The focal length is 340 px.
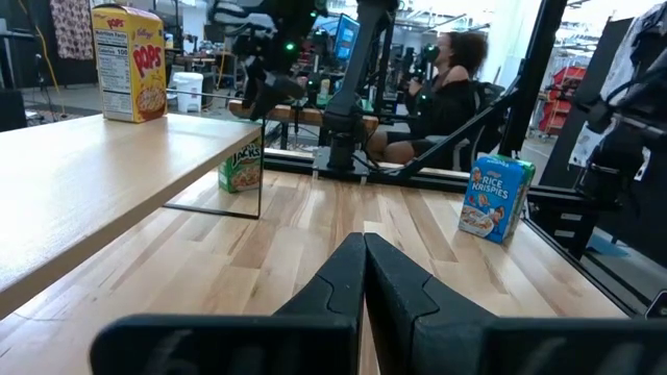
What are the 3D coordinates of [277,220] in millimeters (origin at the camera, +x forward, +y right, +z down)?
(539, -92, 48)

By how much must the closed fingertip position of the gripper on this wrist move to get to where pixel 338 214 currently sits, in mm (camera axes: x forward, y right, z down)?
(479, -6, 23)

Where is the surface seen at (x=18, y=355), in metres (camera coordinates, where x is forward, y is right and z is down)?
(0.260, -0.246, 0.129)

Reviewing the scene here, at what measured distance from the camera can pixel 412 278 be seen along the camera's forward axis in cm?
7.3

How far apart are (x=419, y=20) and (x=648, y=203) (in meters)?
3.046

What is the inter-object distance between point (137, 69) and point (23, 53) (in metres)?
4.093

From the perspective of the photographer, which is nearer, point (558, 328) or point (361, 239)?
point (558, 328)

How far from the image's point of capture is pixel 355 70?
71.6 centimetres

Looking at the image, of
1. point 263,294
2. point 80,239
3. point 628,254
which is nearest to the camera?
point 80,239

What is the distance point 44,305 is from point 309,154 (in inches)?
24.08

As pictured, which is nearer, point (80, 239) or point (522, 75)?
point (80, 239)

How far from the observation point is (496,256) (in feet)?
1.669

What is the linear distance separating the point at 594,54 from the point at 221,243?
4137 millimetres

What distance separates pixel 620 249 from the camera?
9.417ft

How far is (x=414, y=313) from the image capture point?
0.197 ft

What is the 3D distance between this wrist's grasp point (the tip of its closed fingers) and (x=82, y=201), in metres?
0.185

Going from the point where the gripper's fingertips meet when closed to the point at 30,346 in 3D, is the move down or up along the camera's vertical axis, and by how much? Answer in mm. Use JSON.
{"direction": "down", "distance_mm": 107}

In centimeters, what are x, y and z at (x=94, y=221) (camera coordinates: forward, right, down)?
(18.2, -13.1, 1.7)

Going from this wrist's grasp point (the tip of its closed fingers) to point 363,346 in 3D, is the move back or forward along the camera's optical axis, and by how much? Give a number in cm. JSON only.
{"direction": "forward", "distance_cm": 20.1}

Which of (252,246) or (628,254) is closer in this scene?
(252,246)

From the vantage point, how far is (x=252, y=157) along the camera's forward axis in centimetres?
60.6

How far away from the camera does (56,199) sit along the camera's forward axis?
19.9cm

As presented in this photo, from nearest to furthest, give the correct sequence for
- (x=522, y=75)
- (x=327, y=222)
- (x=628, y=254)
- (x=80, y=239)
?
(x=80, y=239), (x=327, y=222), (x=522, y=75), (x=628, y=254)

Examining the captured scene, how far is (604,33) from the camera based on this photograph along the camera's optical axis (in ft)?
10.503

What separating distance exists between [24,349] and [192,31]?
518.2cm

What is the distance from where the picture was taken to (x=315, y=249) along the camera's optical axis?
469mm

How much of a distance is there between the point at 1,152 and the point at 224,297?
221 millimetres
